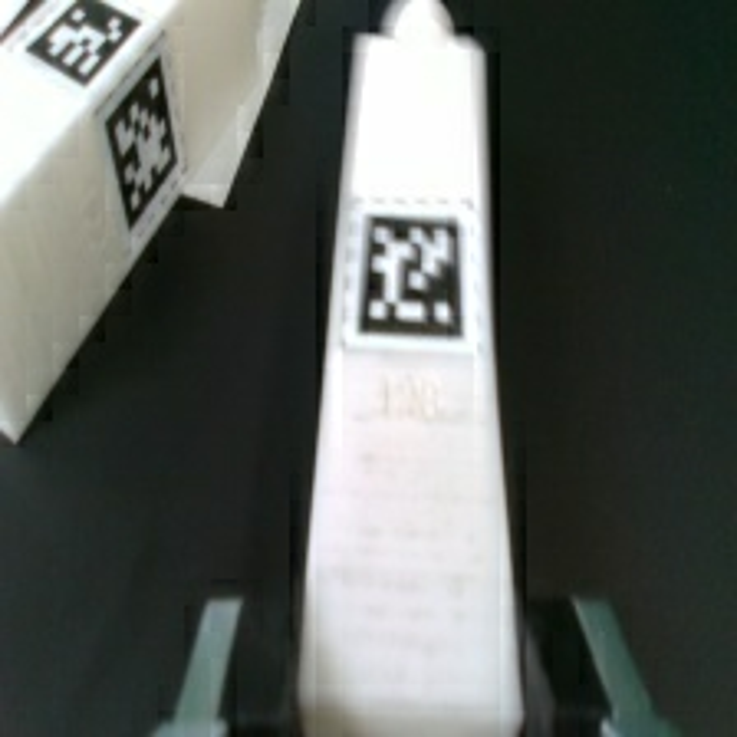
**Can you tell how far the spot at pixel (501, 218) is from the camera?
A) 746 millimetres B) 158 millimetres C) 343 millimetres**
B)

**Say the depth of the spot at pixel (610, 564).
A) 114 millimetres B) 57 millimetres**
A)

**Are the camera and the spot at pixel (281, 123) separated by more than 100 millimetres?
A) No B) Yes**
B)

